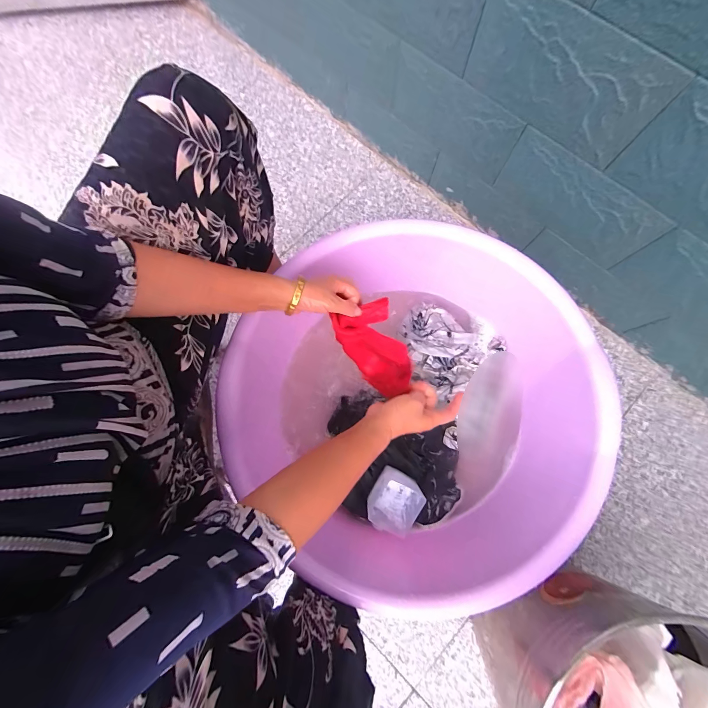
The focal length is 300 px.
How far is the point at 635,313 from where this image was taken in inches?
23.50

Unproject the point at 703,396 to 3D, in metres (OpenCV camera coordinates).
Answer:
(0.707, 0.086, 0.618)

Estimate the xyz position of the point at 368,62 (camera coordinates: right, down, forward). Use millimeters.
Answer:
(28, -583, 610)

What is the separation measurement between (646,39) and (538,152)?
167 millimetres

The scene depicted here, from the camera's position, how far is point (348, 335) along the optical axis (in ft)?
1.553

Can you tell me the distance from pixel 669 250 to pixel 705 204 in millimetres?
82

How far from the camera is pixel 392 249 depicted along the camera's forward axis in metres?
0.543

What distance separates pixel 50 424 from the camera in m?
0.194

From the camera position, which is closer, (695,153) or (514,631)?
(695,153)

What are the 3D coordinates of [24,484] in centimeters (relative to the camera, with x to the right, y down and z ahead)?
(-18.9, 7.5, 17.5)

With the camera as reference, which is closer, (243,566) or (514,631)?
(243,566)

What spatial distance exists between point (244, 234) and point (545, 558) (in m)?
0.594

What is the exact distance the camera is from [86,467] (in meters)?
0.211

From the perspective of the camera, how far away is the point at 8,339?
0.640 ft

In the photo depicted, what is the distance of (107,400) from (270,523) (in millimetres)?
176

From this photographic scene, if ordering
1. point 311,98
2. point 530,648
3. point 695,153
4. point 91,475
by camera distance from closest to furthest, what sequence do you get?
point 91,475, point 695,153, point 530,648, point 311,98

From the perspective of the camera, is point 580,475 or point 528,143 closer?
point 580,475

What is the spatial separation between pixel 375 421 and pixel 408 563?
239 mm

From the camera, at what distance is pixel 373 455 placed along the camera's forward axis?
0.369 meters

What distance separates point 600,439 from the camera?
427 mm

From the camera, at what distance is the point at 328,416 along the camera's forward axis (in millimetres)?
592

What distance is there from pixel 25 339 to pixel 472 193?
29.47 inches

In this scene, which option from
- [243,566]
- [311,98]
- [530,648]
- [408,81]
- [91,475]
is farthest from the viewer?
[311,98]
